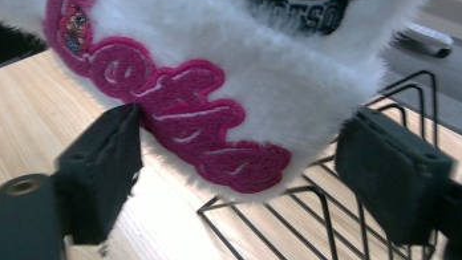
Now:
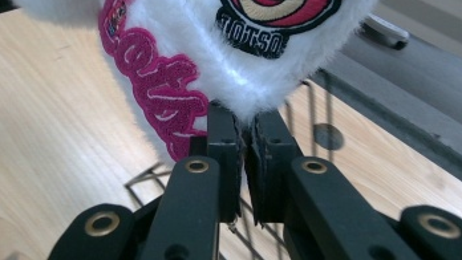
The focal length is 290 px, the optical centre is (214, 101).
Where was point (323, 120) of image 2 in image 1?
hidden
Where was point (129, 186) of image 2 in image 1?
[201, 212]
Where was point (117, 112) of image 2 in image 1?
hidden
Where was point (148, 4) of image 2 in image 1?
moved
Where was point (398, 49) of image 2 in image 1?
[442, 57]
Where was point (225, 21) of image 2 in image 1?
moved
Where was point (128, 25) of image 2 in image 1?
moved
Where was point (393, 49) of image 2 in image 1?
[437, 58]
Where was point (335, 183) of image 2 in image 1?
on the gripper
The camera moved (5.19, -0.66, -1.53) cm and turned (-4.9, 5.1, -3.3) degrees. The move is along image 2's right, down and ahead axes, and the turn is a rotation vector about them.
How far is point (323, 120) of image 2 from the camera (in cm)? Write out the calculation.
Same point in image 1: hidden, so can't triangulate
Depth ≈ 44.8 cm
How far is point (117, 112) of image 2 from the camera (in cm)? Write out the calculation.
Same point in image 1: hidden, so can't triangulate
Depth ≈ 40.8 cm
